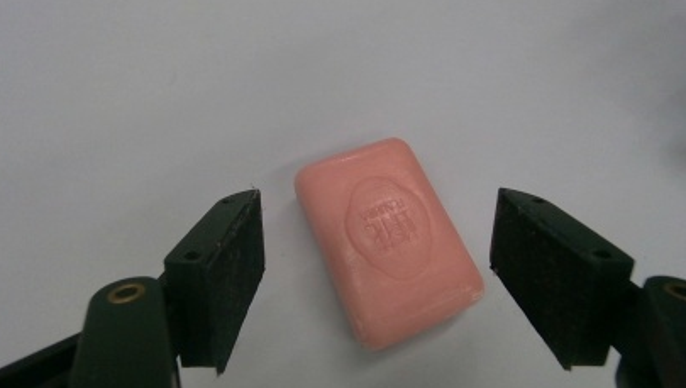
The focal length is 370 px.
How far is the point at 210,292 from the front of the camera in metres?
0.068

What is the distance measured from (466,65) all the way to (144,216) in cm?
19.3

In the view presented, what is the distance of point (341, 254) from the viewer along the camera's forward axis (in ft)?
0.466

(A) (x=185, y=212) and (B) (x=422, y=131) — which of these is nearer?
(A) (x=185, y=212)

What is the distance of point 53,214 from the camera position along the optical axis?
0.539ft

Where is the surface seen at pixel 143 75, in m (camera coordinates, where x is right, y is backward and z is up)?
(-0.108, -0.197, 0.064)

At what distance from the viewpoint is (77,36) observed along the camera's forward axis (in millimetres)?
204

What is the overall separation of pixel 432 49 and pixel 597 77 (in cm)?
10.4

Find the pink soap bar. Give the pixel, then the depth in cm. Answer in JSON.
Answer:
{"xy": [388, 236], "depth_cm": 14.4}

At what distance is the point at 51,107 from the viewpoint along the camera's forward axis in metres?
0.185

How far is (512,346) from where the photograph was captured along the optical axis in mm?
159

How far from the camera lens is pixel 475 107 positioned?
8.16 inches

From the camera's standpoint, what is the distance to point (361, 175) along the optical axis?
15.5 cm

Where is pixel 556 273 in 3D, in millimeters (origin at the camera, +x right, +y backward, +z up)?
(45, -77, -17)

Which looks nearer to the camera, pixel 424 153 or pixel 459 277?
pixel 459 277

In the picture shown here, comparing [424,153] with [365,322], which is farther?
[424,153]

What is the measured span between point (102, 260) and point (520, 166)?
0.207 metres

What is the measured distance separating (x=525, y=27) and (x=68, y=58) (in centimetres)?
27.3
